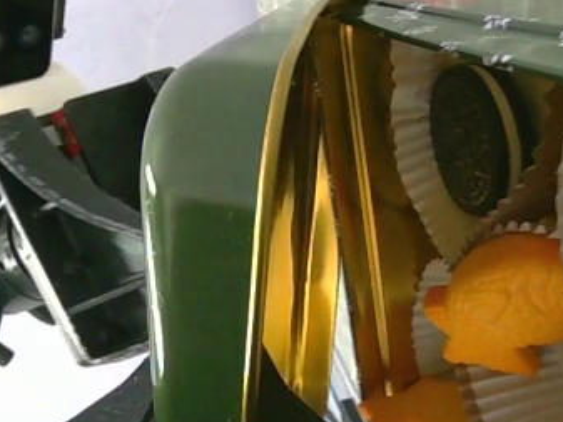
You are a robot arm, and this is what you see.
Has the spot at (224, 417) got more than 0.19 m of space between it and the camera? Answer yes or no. No
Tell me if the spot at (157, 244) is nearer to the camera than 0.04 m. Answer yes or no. No
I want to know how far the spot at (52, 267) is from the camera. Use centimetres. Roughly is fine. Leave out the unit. 24
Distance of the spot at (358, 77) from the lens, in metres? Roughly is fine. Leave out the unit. 0.21
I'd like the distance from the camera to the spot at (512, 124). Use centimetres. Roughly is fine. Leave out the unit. 18
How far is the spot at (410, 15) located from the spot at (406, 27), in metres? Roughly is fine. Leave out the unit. 0.01
